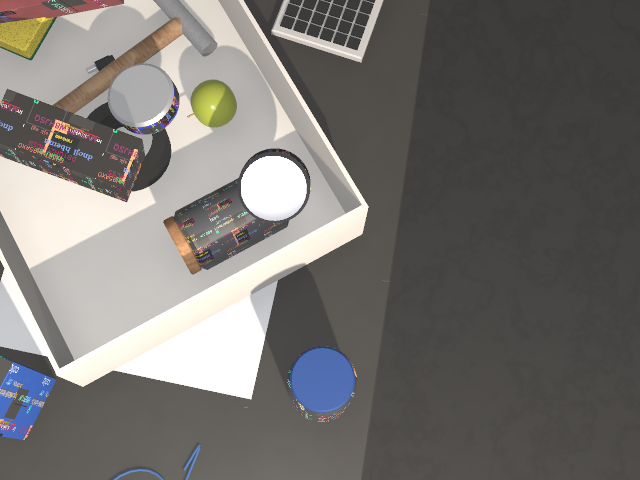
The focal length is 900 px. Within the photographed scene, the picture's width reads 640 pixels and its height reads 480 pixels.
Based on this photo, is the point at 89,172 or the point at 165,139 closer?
the point at 89,172

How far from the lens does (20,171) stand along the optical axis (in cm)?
118.0

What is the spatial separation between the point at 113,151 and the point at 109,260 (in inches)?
6.84

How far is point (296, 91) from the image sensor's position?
108.8 cm

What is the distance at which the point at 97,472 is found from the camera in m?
1.085

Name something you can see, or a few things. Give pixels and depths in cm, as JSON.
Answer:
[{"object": "hammer", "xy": [143, 53], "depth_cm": 120.1}]

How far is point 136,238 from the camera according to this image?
1.158 meters

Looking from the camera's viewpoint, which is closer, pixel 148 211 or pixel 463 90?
pixel 148 211

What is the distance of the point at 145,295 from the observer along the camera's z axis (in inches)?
44.84

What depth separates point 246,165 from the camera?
41.00 inches

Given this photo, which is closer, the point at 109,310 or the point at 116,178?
the point at 116,178

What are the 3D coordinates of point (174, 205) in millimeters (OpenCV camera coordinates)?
(-189, -45, 1170)

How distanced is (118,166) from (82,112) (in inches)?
8.10

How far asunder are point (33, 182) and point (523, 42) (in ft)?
4.677

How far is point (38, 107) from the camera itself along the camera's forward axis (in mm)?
1030

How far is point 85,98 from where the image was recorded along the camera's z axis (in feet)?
3.890

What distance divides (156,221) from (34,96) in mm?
245

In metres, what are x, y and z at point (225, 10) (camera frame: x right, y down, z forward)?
(-0.130, -0.316, 1.237)
